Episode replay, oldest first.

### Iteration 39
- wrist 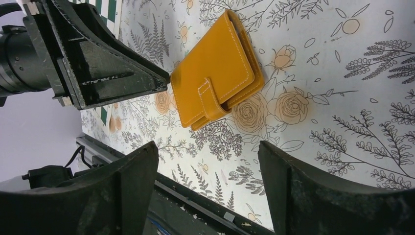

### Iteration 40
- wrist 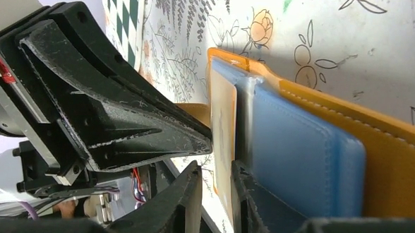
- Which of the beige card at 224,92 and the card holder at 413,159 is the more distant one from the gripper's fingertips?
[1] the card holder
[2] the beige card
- [1] the card holder
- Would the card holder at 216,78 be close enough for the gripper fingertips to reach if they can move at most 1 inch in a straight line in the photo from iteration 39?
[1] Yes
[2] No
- [2] No
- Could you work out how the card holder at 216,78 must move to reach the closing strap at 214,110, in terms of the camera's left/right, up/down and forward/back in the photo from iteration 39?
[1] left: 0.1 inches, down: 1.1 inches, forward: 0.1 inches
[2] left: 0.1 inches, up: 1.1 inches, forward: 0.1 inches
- [1] left: 0.1 inches, down: 1.1 inches, forward: 0.1 inches
